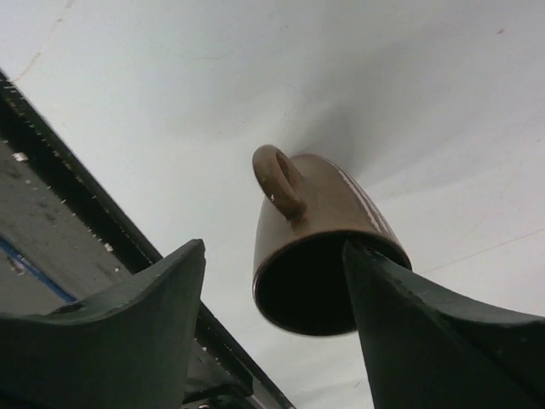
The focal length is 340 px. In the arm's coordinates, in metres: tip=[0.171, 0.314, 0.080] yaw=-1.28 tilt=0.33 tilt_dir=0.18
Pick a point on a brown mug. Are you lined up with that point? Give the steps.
Brown mug: at (319, 247)
Spot straight below the gripper: (269, 239)
Offset right in the image ≈ 0.028 m
Offset up in the image ≈ -0.026 m
Image right, in the arm's axes = (cos(yaw), sin(yaw)) = (cos(-1.28), sin(-1.28)) = (0.287, -0.958)
Image up, in the arm's axes = (-sin(yaw), cos(yaw)) = (0.958, 0.287)
Move = offset right × image right + offset up × image up = 0.028 × (0.287, -0.958) + (-0.026) × (0.958, 0.287) = (-0.017, -0.034) m
New position = tip + move = (0.171, 0.314) + (-0.017, -0.034) = (0.154, 0.280) m
Distance to move = √((-0.017)² + (-0.034)²) = 0.038 m
Lined up (within 0.02 m)? 0.038 ≥ 0.02, so no
